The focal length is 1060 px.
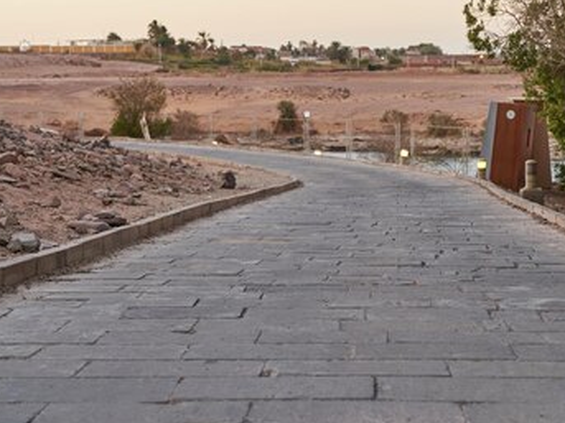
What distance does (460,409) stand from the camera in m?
4.82

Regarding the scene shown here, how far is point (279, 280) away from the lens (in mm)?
9272

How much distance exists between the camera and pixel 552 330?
685cm

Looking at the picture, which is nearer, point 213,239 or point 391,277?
point 391,277

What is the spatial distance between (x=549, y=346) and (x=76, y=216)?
818cm

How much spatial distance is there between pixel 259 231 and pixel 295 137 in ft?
152

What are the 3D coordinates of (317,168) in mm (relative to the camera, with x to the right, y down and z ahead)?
(1113, -1372, 33859)

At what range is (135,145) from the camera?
131 feet

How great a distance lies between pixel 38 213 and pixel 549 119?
18.9m

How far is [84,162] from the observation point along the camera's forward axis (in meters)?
19.1

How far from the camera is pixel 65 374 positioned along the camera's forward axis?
5653mm

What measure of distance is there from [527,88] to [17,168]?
19372mm

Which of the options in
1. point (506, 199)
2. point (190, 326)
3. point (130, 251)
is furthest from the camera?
point (506, 199)

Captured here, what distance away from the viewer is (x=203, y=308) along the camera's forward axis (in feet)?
25.5

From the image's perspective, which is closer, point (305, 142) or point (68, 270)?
point (68, 270)

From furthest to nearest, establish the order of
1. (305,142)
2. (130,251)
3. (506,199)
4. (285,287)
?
(305,142)
(506,199)
(130,251)
(285,287)

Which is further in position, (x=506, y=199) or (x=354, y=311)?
(x=506, y=199)

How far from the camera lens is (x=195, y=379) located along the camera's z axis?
216 inches

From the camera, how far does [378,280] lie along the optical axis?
9.23 m

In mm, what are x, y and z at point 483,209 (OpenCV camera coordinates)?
(3646, -30, 18977)

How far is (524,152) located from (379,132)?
40306 millimetres

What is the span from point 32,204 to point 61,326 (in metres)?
6.70

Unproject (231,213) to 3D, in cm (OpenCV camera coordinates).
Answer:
(-84, 3, 1768)
